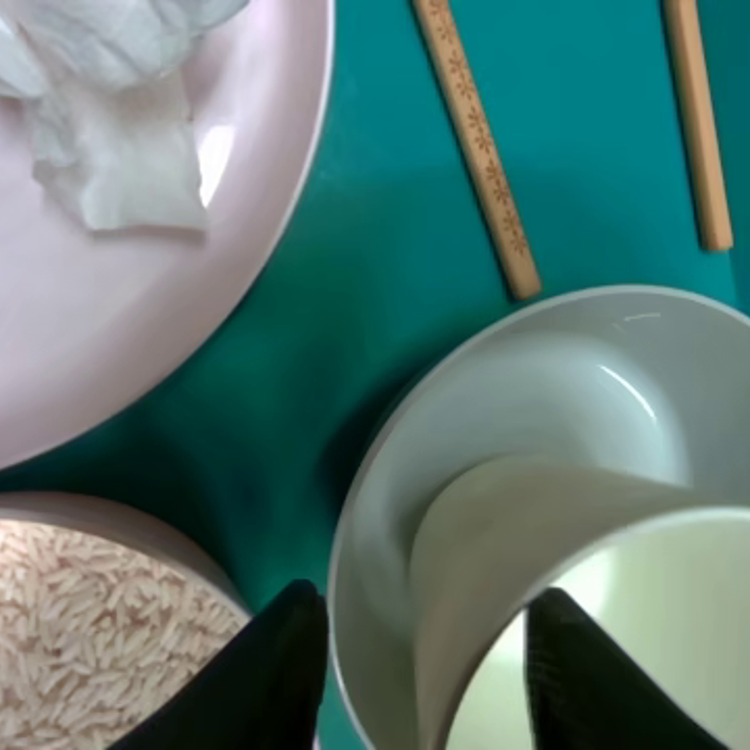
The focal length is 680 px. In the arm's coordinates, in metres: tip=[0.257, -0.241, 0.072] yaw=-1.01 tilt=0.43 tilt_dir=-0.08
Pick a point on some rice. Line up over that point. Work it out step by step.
Rice: pixel (7, 636)
Spot straight below the gripper: (360, 509)
Offset right in the image ≈ -0.076 m
Offset up in the image ≈ -0.030 m
Image right, in the arm's axes = (cos(yaw), sin(yaw)) = (cos(-1.01), sin(-1.01)) = (0.532, -0.847)
Image up, in the arm's axes = (-sin(yaw), cos(yaw)) = (0.847, 0.532)
Move = offset right · image right + offset up · image up = -0.076 · (0.532, -0.847) + (-0.030) · (0.847, 0.532) = (-0.066, 0.048) m
New position = tip + move = (0.257, -0.241) + (-0.066, 0.048) = (0.191, -0.193) m
Length of the move = √((-0.066)² + 0.048²) = 0.082 m
Lined up already (within 0.02 m)? 0.082 ≥ 0.02, so no
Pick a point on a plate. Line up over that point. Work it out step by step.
Plate: pixel (13, 323)
Spot straight below the gripper: (360, 509)
Offset right in the image ≈ -0.070 m
Offset up in the image ≈ 0.038 m
Image right, in the arm's axes = (cos(yaw), sin(yaw)) = (cos(-1.01), sin(-1.01)) = (0.532, -0.847)
Image up, in the arm's axes = (-sin(yaw), cos(yaw)) = (0.847, 0.532)
Move = offset right · image right + offset up · image up = -0.070 · (0.532, -0.847) + 0.038 · (0.847, 0.532) = (-0.005, 0.080) m
New position = tip + move = (0.257, -0.241) + (-0.005, 0.080) = (0.252, -0.161) m
Length of the move = √((-0.005)² + 0.080²) = 0.080 m
Lined up already (within 0.02 m)? 0.080 ≥ 0.02, so no
